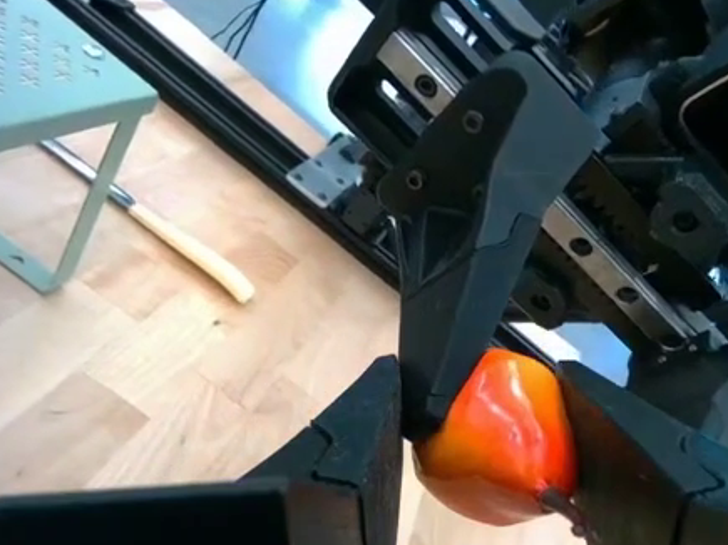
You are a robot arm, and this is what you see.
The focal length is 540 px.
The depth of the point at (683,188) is 0.133 m.
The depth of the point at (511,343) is 0.619 m.
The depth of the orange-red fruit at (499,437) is 0.086 m.
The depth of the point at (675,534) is 0.058 m.
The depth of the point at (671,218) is 0.138 m.
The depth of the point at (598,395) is 0.083 m.
